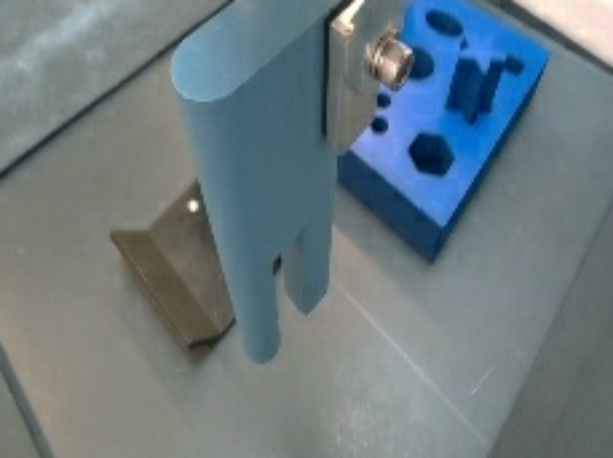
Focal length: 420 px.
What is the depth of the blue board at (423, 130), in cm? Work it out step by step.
True size ≈ 23.2 cm
Opposite edges: (375, 214), (490, 17)
Apparent size = √((490 − 375)² + (214 − 17)²) = 228 px
Distance from the camera = focal length × true size ÷ apparent size = 420 × 23.2 ÷ 228 = 42.7 cm
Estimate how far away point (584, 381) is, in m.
0.308
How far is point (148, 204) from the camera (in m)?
0.443
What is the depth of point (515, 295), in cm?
38.1
